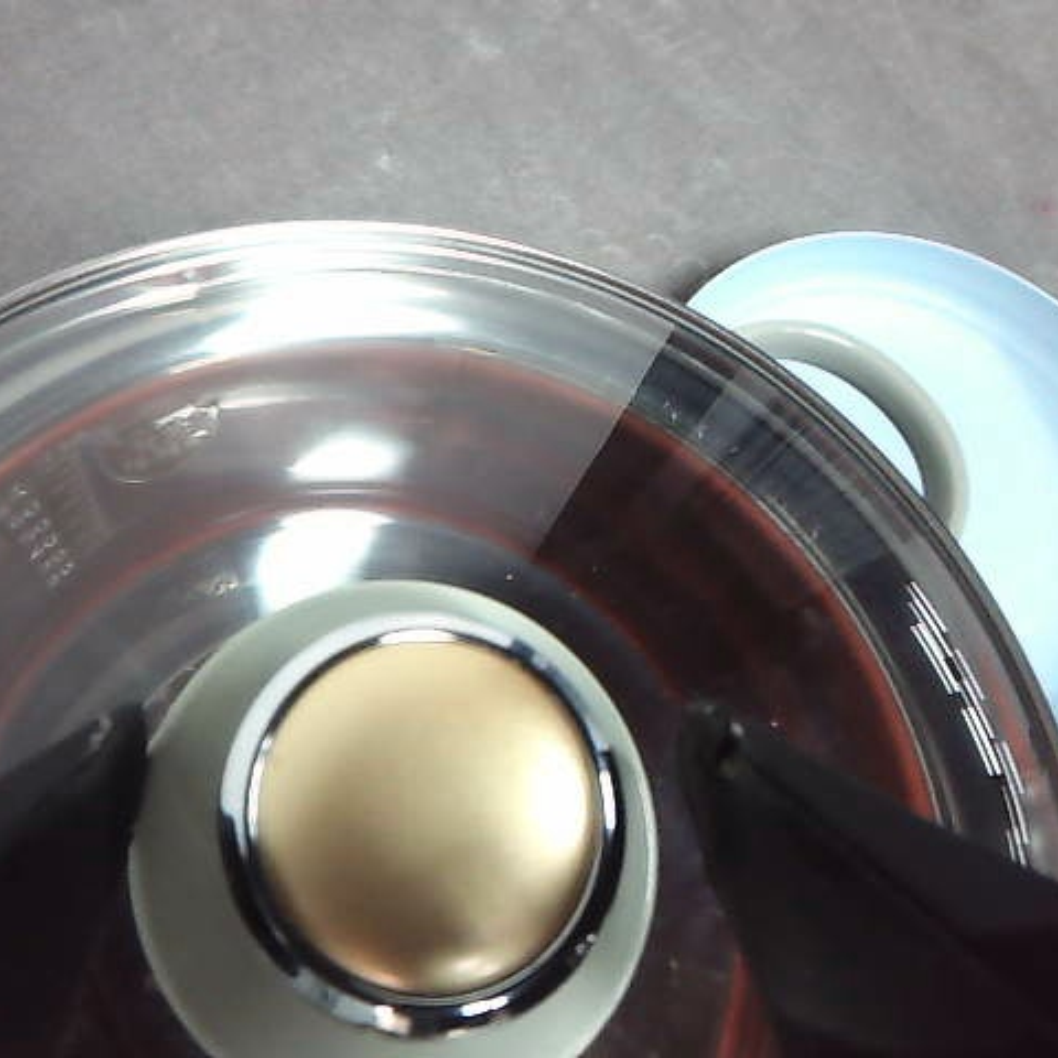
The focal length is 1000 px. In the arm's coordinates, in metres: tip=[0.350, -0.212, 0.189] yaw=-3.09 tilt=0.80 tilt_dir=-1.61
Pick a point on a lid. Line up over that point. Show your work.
Lid: at (186, 439)
Spot straight below the gripper: (415, 732)
Error right in the image ≈ -0.042 m
Error up in the image ≈ 0.073 m
Image right, in the arm's axes = (cos(yaw), sin(yaw)) = (cos(-3.09), sin(-3.09)) = (-0.999, -0.052)
Image up, in the arm's axes = (-sin(yaw), cos(yaw)) = (0.052, -0.999)
Move = error right · image right + error up · image up = -0.042 · (-0.999, -0.052) + 0.073 · (0.052, -0.999) = (0.046, -0.071) m
Goal = tip + move = (0.350, -0.212) + (0.046, -0.071) = (0.396, -0.283) m
Length of the move = √(0.046² + (-0.071)²) = 0.085 m
Already lined up (within 0.02 m)? 0.085 ≥ 0.02, so no
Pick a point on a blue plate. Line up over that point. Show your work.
Blue plate: at (951, 358)
Spot straight below the gripper: (415, 732)
Error right in the image ≈ 0.221 m
Error up in the image ≈ 0.188 m
Image right, in the arm's axes = (cos(yaw), sin(yaw)) = (cos(-3.09), sin(-3.09)) = (-0.999, -0.052)
Image up, in the arm's axes = (-sin(yaw), cos(yaw)) = (0.052, -0.999)
Move = error right · image right + error up · image up = 0.221 · (-0.999, -0.052) + 0.188 · (0.052, -0.999) = (-0.211, -0.199) m
Goal = tip + move = (0.350, -0.212) + (-0.211, -0.199) = (0.139, -0.411) m
Length of the move = √((-0.211)² + (-0.199)²) = 0.290 m
Already lined up (within 0.02 m)? 0.290 ≥ 0.02, so no
